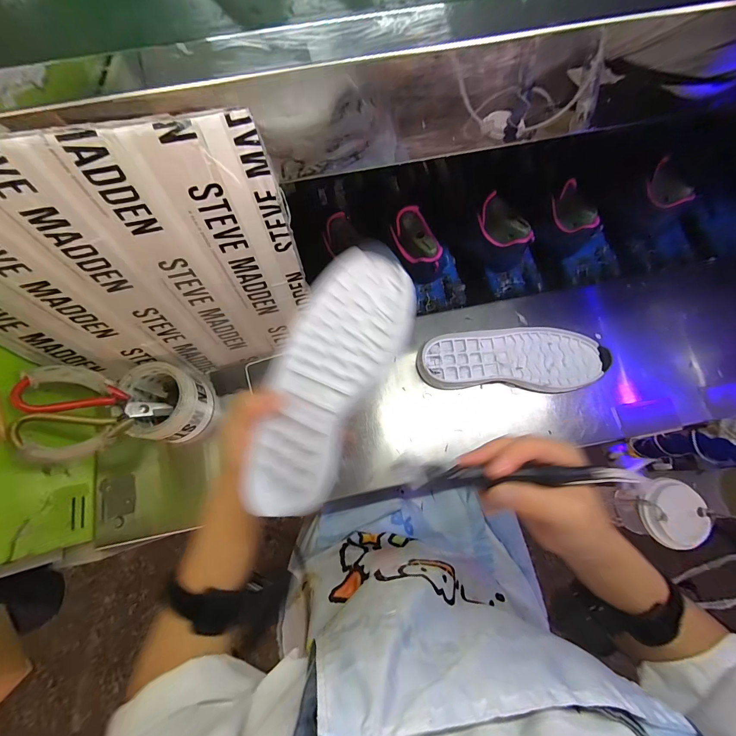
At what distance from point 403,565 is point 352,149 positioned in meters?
0.700

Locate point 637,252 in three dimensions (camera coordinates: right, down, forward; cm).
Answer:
(49.5, -21.3, 62.9)

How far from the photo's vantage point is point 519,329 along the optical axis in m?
0.527

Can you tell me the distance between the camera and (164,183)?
0.261 m

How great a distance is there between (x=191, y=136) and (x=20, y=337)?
316 millimetres

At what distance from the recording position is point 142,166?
24.7 centimetres

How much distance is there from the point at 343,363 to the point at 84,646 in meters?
1.468

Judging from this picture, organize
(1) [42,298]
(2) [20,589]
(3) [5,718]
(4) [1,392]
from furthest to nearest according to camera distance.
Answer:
(3) [5,718], (2) [20,589], (4) [1,392], (1) [42,298]

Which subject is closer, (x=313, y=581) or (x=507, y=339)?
(x=313, y=581)

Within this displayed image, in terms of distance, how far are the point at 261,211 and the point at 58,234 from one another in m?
0.164

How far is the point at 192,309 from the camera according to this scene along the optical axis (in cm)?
39.2

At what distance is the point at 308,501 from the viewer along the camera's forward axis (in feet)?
0.895

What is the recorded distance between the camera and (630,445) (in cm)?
47.5

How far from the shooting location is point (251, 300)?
40.1cm

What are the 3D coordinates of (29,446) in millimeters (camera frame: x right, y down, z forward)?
(-345, 80, 349)

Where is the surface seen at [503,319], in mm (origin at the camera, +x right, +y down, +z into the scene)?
(215, -78, 544)

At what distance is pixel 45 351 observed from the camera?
15.62 inches

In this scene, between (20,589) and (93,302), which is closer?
(93,302)

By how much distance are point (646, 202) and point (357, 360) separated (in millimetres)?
626

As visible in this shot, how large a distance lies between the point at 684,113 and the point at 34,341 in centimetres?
125.0

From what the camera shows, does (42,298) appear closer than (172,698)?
No

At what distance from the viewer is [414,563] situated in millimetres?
359

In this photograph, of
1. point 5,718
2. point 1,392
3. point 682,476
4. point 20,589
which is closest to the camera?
point 1,392
